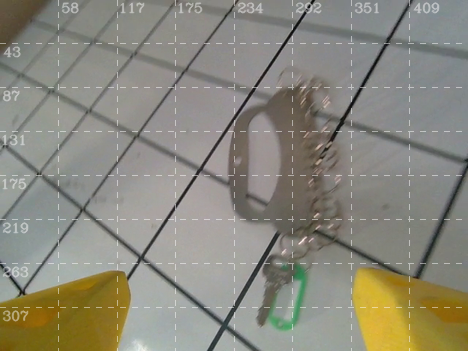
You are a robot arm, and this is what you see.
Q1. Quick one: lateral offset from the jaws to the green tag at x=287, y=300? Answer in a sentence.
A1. The left-right offset of the green tag at x=287, y=300 with respect to the end effector is 1.5 inches to the right.

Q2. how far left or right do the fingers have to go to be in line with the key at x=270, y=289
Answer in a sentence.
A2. Lining my fingers up with the key at x=270, y=289 takes a sideways move of 1.0 inches to the right.

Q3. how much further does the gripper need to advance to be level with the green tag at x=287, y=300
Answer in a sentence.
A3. Along where the gripper points, the separation between its tips and the green tag at x=287, y=300 is 3.4 inches.

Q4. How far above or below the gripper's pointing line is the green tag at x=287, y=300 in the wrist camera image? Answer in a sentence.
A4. To line the gripper up with the green tag at x=287, y=300 in its own frame, it must move 4.2 inches down.

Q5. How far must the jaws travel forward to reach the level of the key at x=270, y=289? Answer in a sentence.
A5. For the fingertips to be even with the key at x=270, y=289, the arm must advance 3.7 inches.

